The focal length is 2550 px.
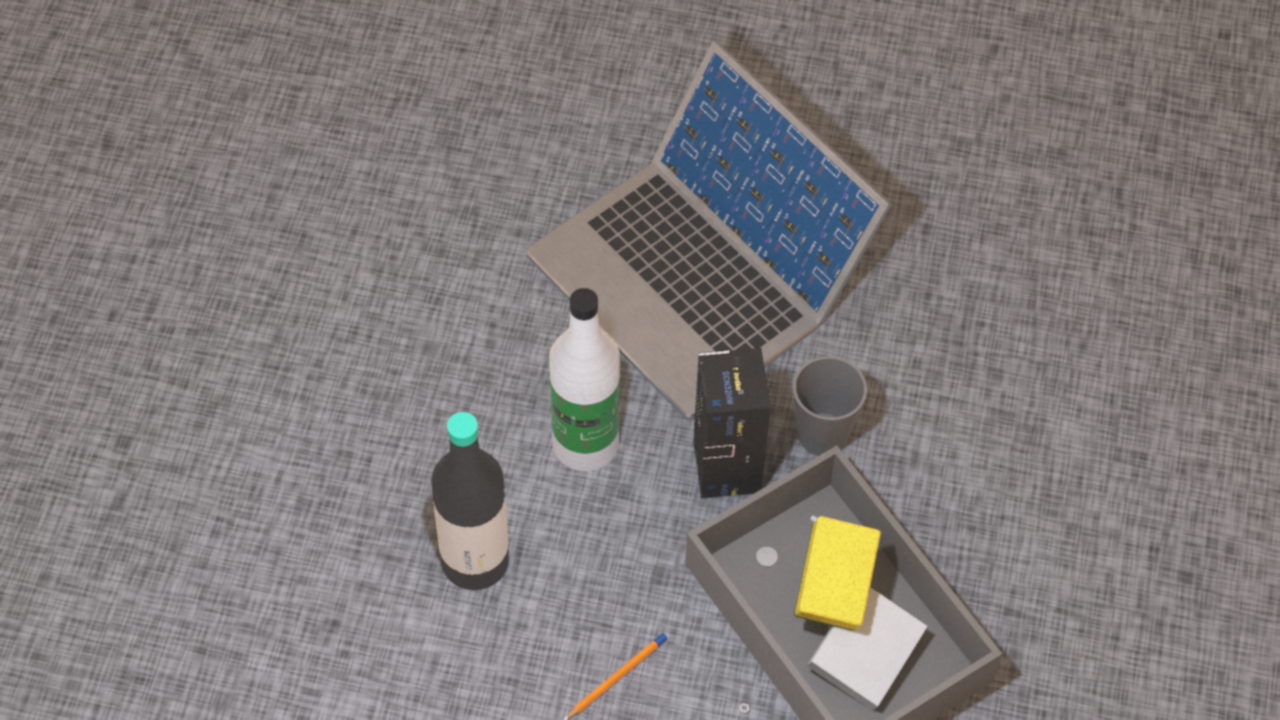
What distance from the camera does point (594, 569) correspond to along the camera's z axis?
282.4 centimetres

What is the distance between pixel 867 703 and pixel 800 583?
14.6cm

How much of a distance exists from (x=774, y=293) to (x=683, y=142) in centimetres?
21.8

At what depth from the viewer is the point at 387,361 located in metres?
2.959

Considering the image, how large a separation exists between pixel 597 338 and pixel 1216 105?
0.938m

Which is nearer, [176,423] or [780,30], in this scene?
[176,423]

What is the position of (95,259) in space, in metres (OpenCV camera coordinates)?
(-0.646, -0.119, 3.027)

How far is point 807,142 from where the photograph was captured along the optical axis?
2.928 metres

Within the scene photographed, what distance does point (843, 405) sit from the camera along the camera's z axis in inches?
114.09

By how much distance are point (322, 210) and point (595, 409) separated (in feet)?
1.650

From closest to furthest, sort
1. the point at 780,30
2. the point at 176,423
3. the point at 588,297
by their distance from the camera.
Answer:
the point at 588,297
the point at 176,423
the point at 780,30

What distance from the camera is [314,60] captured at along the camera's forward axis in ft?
10.448

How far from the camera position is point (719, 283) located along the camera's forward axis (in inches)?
118.31

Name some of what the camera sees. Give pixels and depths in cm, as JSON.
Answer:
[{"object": "pencil", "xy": [617, 675], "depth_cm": 274.9}, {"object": "laptop", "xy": [718, 234], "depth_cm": 304.2}]

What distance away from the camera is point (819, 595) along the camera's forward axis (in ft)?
8.862

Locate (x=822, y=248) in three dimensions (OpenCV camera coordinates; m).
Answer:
(0.211, -0.129, 2.949)

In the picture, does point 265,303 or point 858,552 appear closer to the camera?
point 858,552

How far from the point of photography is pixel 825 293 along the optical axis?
296.1 cm
